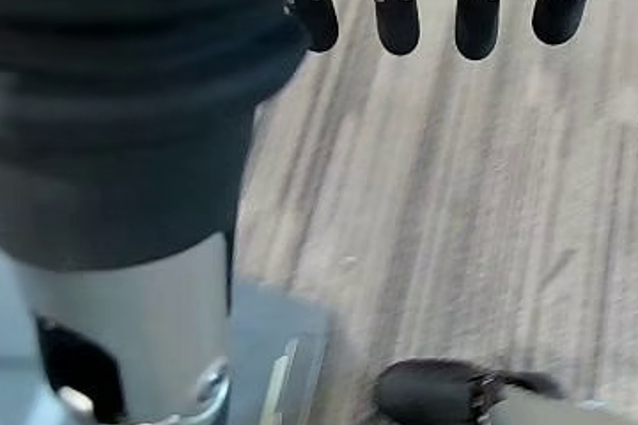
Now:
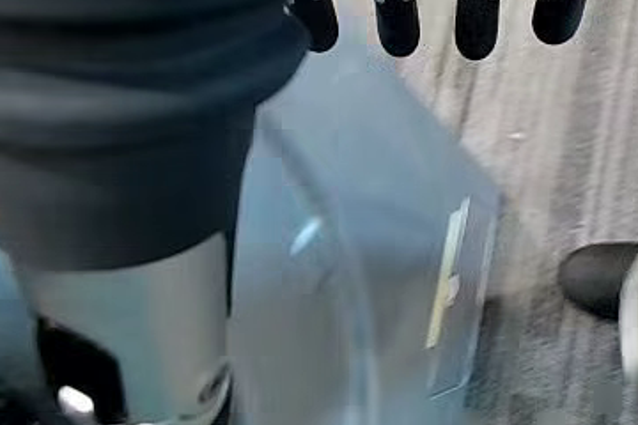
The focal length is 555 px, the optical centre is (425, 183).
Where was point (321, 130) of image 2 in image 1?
hidden
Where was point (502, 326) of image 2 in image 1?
out of view
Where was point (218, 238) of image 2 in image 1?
on the gripper
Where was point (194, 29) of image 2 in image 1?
on the gripper
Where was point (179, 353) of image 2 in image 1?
on the gripper
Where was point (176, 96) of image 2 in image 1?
on the gripper
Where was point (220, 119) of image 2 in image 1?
on the gripper
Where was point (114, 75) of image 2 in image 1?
on the gripper
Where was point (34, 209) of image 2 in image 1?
on the gripper
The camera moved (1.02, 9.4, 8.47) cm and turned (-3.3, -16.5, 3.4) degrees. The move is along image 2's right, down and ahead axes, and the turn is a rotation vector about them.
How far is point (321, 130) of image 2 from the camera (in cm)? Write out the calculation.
Match in image 1: hidden, so can't triangulate
Depth ≈ 19.8 cm
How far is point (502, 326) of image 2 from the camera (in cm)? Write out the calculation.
Match in image 1: out of view, so can't triangulate
Depth ≈ 49.0 cm
